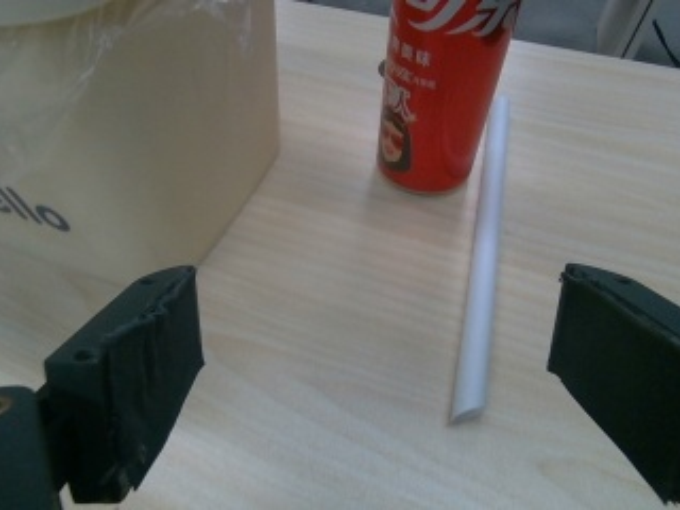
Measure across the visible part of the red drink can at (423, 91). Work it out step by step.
True size ≈ 5.2 cm
Edges: (385, 87), (490, 99)
Apparent size = √((490 - 385)² + (99 - 87)²) = 106 px
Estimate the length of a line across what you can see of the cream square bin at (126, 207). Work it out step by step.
True size ≈ 15.8 cm
Edges: (43, 255), (275, 40)
Apparent size = √((275 - 43)² + (255 - 40)²) = 316 px
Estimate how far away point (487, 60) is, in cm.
20.8
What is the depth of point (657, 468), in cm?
7.0
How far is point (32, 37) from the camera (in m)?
0.12
